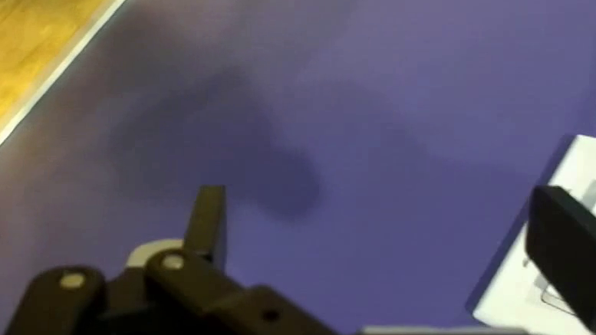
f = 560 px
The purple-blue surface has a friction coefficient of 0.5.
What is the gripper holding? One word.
Nothing
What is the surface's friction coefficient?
It is 0.5.
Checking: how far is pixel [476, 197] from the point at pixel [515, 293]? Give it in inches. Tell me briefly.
Estimated: 2.8 inches.
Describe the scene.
A black gripper is over a smooth purple-blue surface with soft shadows on it. A white object with dark markings is at the right edge, partly hidden by a black gripper part. In the top left corner, a pale edge separates the surface from a yellowish-brown area.
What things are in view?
A purple-blue surface, black gripper parts, a white object with dark markings at the right, and a yellowish-brown area in the top left corner.
